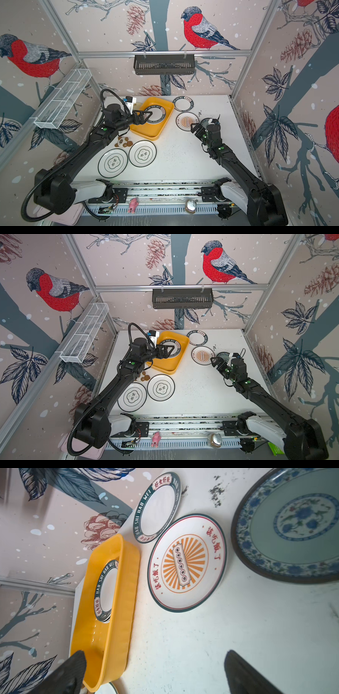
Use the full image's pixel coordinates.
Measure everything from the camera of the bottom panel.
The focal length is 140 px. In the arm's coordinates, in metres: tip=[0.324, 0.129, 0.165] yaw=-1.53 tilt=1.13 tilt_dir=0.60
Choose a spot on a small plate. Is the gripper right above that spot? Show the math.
Small plate: pixel (303, 517)
Where the gripper would land: (238, 648)
Error right in the image ≈ 0.103 m
Error up in the image ≈ 0.133 m
Image right, in the arm's axes = (cos(yaw), sin(yaw)) = (cos(-1.53), sin(-1.53)) = (0.041, -0.999)
Image up, in the arm's axes = (-sin(yaw), cos(yaw)) = (0.999, 0.041)
Move = error right * image right + error up * image up = 0.103 * (0.041, -0.999) + 0.133 * (0.999, 0.041) = (0.137, -0.097) m
Target = tip + move = (0.324, 0.129) + (0.137, -0.097) = (0.461, 0.032) m
Length of the move = sqrt(0.137^2 + (-0.097)^2) = 0.168 m
Lined up (within 0.02 m)? 0.168 >= 0.02, so no
